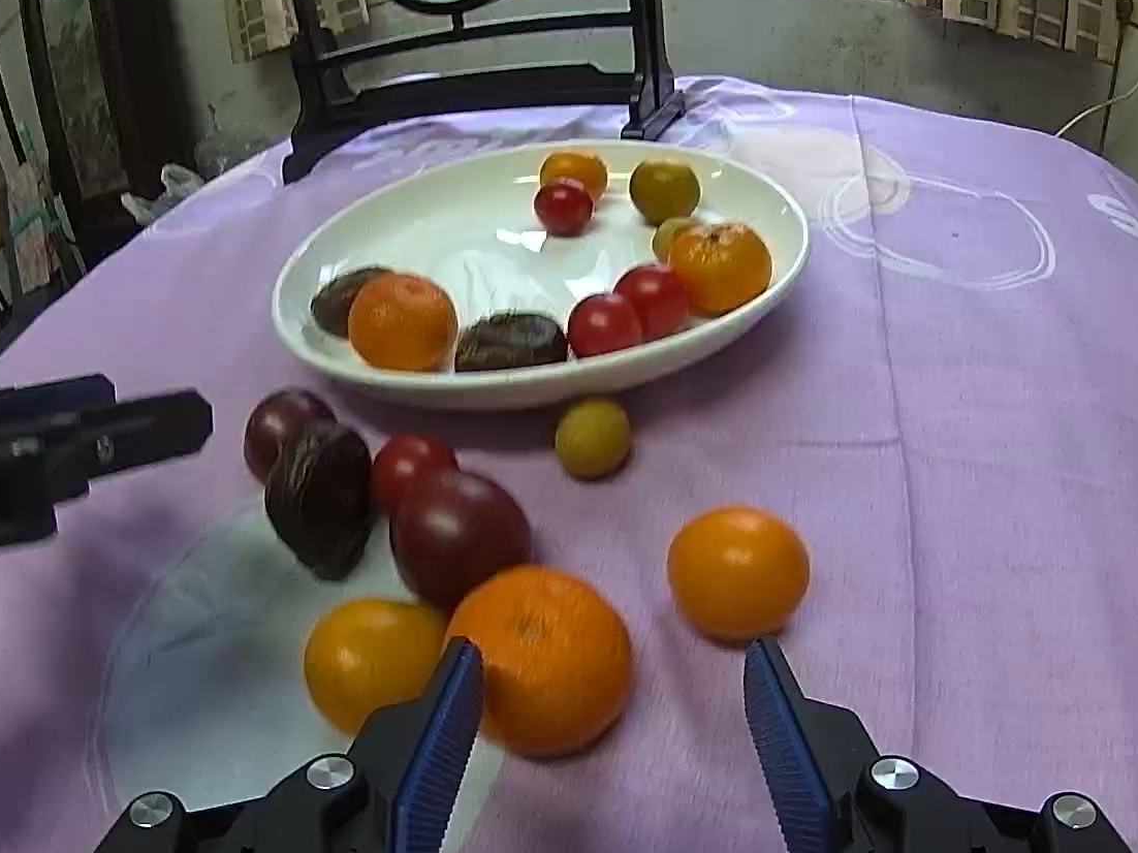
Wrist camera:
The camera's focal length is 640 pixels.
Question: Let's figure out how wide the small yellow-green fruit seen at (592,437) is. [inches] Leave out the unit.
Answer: 1.0

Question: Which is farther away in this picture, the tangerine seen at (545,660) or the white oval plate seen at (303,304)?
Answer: white oval plate

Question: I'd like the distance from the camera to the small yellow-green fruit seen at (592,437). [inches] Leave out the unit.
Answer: 8.0

